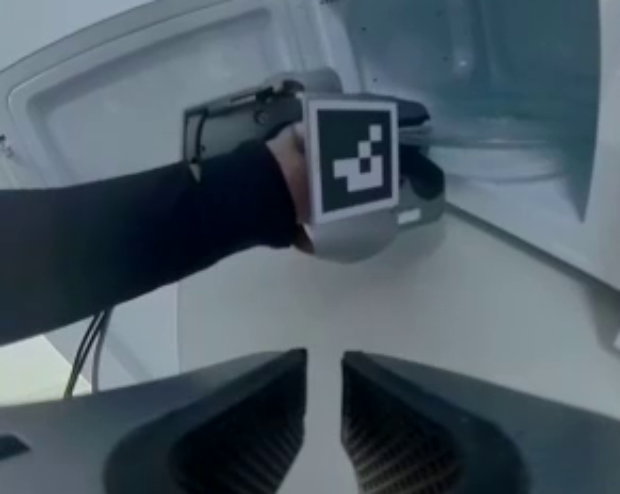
The spot at column 286, row 126 is further than the spot at column 365, row 130 by how much? (Unit: centimetres) Around 6.9 cm.
The spot at column 307, row 41 is further than the spot at column 557, row 311 by how much? (Unit: centimetres) Around 13.2 cm.
The spot at column 361, row 35 is further than the spot at column 222, row 201 by how much? (Unit: centimetres) Around 15.1 cm.
Can you estimate how far the spot at column 307, row 41 is from the spot at column 557, row 311? (Unit: centimetres) Around 33.4 cm.
Depth to the spot at column 235, row 113, please. (Unit: centimetres) Around 19.4 cm.
